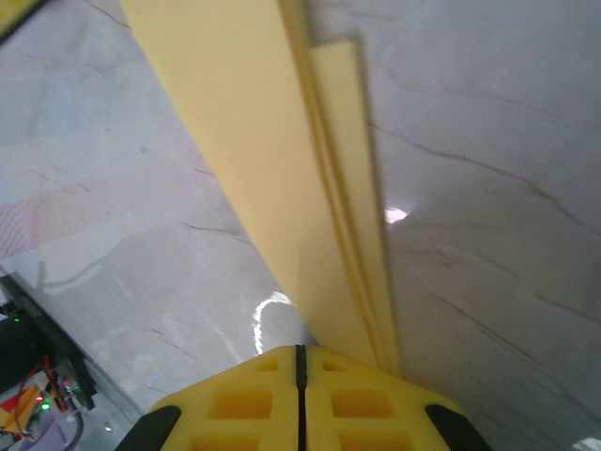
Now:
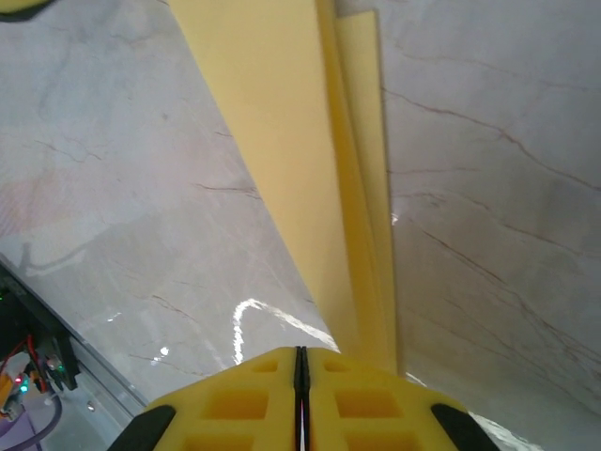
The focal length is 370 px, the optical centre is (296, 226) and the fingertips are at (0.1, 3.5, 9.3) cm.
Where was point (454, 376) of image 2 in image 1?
out of view
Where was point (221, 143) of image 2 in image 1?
[202, 181]
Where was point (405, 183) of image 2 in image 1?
[407, 238]
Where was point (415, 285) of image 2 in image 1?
[427, 353]
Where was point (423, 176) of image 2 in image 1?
[430, 231]
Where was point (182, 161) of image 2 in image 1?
[166, 198]
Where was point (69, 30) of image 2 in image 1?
[42, 58]
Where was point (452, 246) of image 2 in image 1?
[472, 315]
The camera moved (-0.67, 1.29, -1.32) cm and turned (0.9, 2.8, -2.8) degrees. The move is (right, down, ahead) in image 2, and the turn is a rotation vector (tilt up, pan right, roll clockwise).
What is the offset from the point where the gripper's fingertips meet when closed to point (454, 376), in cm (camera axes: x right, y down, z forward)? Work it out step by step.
In image 1: out of view, so can't triangulate
Depth by eye ≈ 8.5 cm
Right of the camera = (x - centre x) · depth / focal length = (454 - 296) · 8.5 / 370 = 3.6 cm
Down from the camera = (y - centre y) · depth / focal length = (376 - 226) · 8.5 / 370 = 3.4 cm
Offset = (right, down, depth) - fingertips = (3.6, 3.4, 8.5) - (0.1, 3.5, 9.3) = (3.5, -0.1, -0.8) cm
Would closing now pinch that exact spot? maybe
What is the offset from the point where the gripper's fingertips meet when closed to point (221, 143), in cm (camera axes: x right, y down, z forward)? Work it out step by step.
In image 1: (202, 181)
Lens distortion: small
Without the rotation = (202, 181) rotated by (-0.9, -2.8, 2.8) degrees = (185, 181)
Shift in y = 181 - 143 = 38 px
Pixels from centre = 181 - 226 = -45 px
Depth = (focal length · move down - pixels from centre · move ahead) / shift = (370 · 1.29 - (-45) · (-1.32)) / 38 = (477.3 - 59.4) / 38 = 417.9 / 38 = 11.0 cm
Right of the camera = (x - centre x) · depth / focal length = (221 - 296) · 11.0 / 370 = -2.2 cm
Down from the camera = (y - centre y) · depth / focal length = (143 - 226) · 11.0 / 370 = -2.5 cm
Offset = (right, down, depth) - fingertips = (-2.2, -2.5, 11.0) - (0.1, 3.5, 9.3) = (-2.3, -6.0, 1.7) cm
Would closing now pinch that exact spot? no
